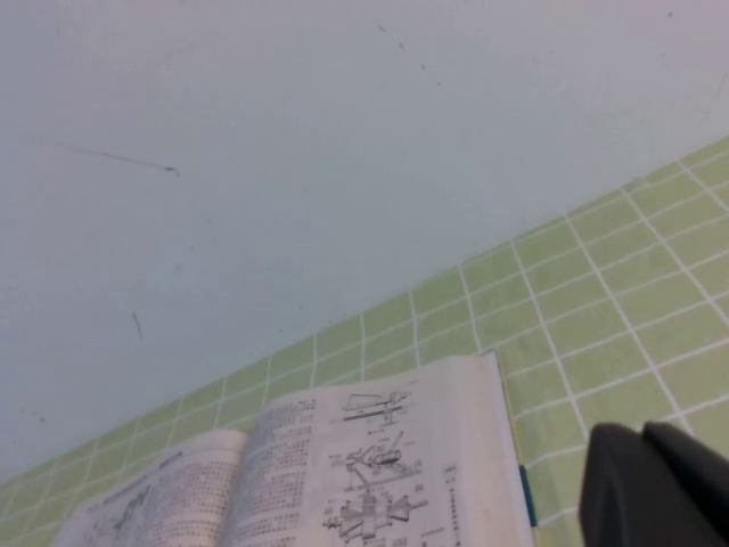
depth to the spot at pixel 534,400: 42 cm
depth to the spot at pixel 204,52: 49 cm
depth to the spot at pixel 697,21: 50 cm
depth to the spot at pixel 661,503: 9 cm
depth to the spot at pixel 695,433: 35 cm
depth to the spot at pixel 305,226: 56 cm
